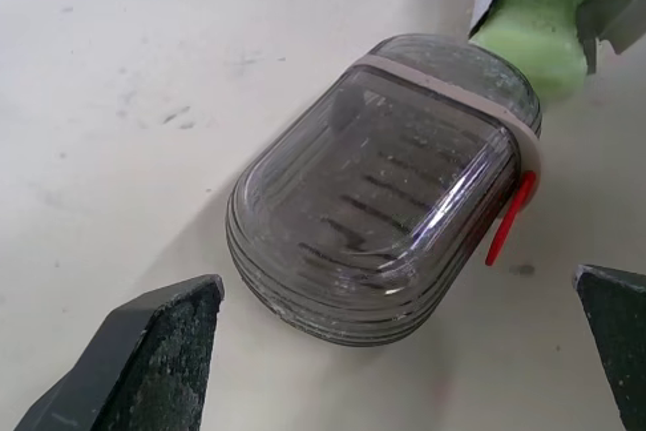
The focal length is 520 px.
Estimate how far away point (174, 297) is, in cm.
8.3
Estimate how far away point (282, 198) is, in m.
0.133
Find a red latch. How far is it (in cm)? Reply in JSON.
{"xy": [507, 220], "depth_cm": 16.0}
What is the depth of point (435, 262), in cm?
13.1
